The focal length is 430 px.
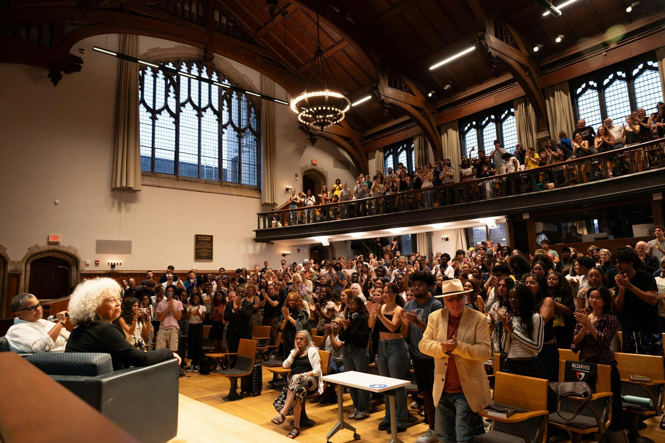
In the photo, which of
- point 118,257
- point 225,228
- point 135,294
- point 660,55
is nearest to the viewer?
point 135,294

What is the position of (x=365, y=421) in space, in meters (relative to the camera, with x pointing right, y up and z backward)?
(0.37, -2.19, -4.70)

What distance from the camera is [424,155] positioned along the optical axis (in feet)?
55.5

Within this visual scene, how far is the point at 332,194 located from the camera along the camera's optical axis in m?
17.0

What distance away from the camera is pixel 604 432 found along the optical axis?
3.13m

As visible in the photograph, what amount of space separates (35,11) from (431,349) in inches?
581

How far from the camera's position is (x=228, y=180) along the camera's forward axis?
17.2 m

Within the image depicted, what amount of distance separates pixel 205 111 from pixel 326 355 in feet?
46.2

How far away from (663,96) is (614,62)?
5.64 ft

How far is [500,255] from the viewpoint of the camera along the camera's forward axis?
8438mm

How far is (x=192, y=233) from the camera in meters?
15.6

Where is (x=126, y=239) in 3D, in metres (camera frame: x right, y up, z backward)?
(-6.77, -0.60, -14.06)

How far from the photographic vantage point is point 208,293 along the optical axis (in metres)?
9.11

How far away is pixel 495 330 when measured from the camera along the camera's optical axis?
12.3 ft

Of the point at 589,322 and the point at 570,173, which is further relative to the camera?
the point at 570,173

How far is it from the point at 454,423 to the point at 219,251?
13.9 metres

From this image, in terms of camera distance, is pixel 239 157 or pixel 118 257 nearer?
pixel 118 257

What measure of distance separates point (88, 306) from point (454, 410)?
8.82ft

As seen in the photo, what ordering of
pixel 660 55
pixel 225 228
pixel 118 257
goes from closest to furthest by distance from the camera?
pixel 660 55
pixel 118 257
pixel 225 228

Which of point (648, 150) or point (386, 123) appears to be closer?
point (648, 150)

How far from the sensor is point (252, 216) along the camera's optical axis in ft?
56.6

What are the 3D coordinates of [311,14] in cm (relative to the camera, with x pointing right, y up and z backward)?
(-73, 730, -1505)

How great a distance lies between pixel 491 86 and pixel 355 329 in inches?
492
